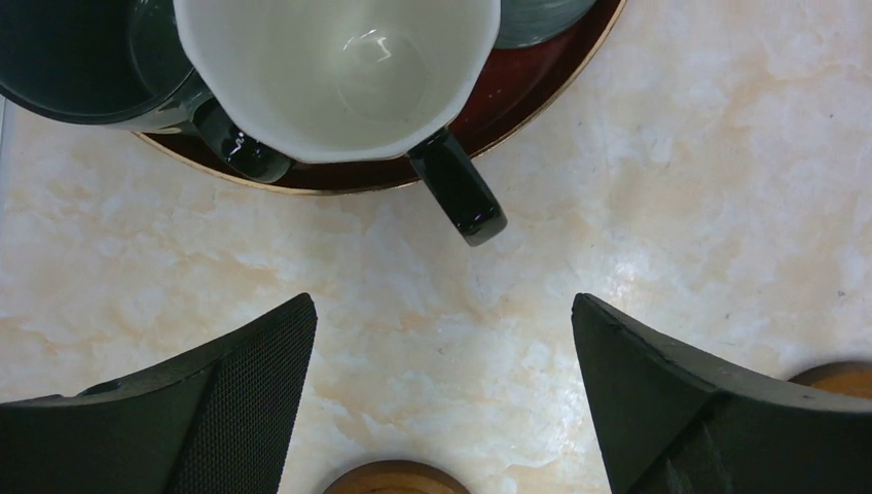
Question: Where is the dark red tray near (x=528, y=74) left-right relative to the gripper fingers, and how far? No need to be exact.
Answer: 42 mm to the right

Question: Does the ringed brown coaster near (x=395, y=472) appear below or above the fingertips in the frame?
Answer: below

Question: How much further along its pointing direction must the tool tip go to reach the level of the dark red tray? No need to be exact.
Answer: roughly 127 mm

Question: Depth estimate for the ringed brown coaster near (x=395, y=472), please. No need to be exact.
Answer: roughly 252 mm

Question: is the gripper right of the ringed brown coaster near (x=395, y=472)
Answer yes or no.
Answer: yes

